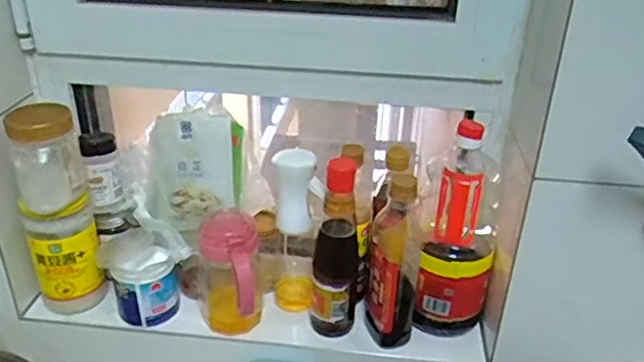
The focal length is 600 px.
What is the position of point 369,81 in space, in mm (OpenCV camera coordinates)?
(58, -122, 727)

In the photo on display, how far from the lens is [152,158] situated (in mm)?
845

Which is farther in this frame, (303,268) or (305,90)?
(303,268)

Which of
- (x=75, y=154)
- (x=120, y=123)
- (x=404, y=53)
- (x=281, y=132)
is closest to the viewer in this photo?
(x=404, y=53)

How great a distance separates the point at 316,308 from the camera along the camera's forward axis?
0.801 meters

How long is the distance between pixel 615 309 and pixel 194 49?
62.1 centimetres

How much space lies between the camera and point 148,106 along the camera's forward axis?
105.9cm

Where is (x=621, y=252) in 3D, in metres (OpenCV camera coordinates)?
(0.341, 0.081, 0.679)

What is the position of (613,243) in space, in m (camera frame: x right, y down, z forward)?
(0.330, 0.071, 0.676)

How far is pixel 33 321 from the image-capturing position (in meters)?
0.839

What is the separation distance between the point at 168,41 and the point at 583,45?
1.648 ft

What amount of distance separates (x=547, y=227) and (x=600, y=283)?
0.349ft

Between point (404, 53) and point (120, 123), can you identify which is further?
point (120, 123)

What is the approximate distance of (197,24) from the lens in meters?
0.757

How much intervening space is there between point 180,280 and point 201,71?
1.012 ft

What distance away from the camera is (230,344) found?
0.819m

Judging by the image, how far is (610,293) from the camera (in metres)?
0.721

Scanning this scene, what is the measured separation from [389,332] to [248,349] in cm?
19.6

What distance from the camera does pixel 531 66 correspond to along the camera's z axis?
779 mm

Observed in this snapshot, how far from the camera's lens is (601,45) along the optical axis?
624mm

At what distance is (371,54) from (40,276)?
533mm

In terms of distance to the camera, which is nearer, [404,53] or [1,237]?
[404,53]

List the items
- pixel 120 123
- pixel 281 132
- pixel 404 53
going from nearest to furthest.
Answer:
pixel 404 53
pixel 281 132
pixel 120 123
